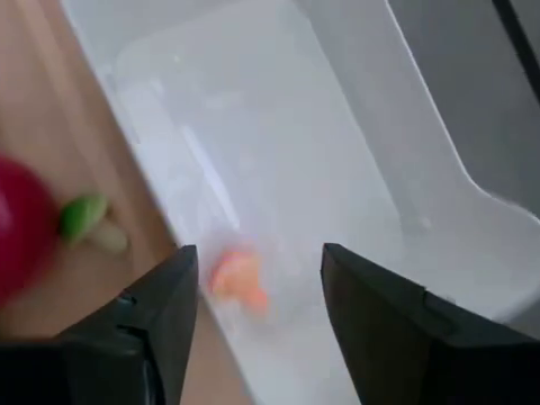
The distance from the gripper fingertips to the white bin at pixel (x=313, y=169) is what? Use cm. 12.4
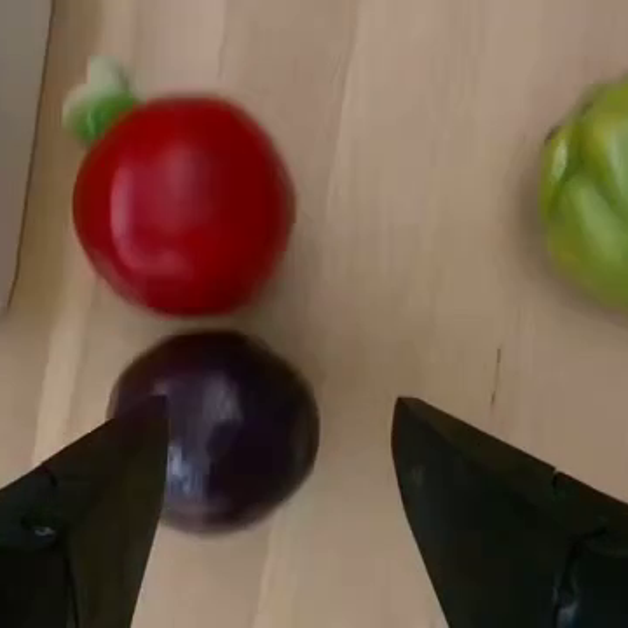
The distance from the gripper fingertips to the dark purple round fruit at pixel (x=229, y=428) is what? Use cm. 5.9
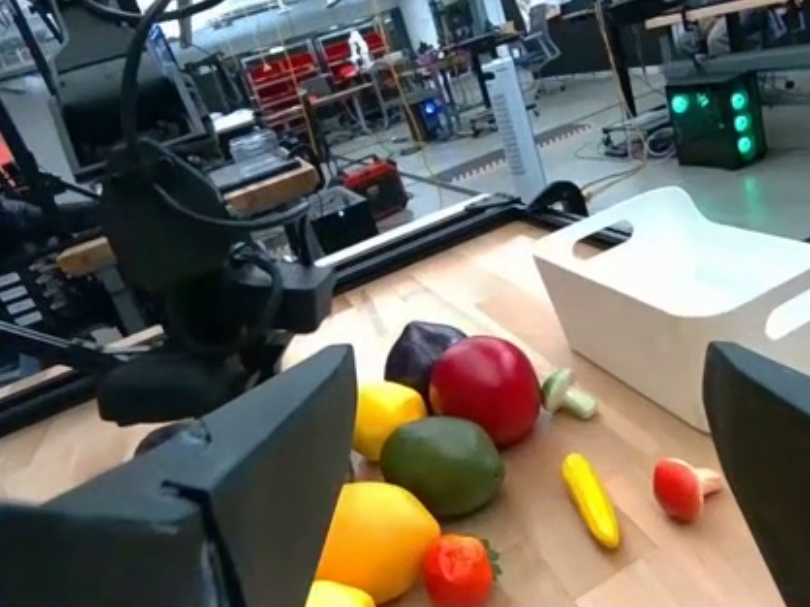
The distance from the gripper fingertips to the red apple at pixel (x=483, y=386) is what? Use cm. 27.1
